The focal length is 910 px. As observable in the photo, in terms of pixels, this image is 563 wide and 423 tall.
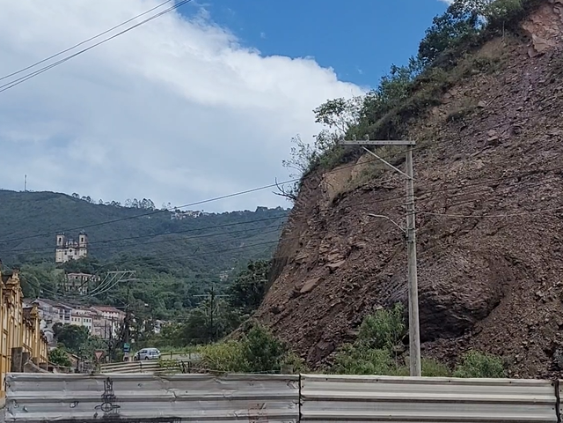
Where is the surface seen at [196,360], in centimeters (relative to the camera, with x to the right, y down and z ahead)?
(-361, 638, 3938)

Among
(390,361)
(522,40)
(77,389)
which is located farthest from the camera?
(522,40)

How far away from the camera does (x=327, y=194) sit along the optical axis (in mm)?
47276

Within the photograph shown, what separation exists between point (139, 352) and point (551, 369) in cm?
5076

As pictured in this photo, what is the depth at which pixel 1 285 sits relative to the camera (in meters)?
54.0

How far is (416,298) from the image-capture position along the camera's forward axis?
23062 millimetres

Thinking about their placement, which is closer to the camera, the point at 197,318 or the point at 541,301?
the point at 541,301

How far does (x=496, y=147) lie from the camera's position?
131ft

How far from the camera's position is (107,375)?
8648 millimetres

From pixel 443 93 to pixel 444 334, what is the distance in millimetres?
20517

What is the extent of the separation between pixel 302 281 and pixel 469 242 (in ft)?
32.8

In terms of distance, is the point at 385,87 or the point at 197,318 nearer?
the point at 385,87

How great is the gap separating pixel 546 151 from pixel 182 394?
31398mm

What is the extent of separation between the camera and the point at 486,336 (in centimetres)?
3037

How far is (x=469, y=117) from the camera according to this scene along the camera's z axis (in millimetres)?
44516

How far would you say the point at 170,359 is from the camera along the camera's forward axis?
43591 mm

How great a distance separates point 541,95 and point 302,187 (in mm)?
15230

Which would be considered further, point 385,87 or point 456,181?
point 385,87

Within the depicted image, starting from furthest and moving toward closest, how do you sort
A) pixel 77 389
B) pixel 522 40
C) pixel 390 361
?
pixel 522 40, pixel 390 361, pixel 77 389

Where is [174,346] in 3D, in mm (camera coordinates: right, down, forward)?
(-7808, 9905, 67613)

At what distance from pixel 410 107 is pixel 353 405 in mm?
40986

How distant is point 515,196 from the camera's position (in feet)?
116

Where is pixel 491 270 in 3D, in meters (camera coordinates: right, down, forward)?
(7.50, 2.09, 32.36)
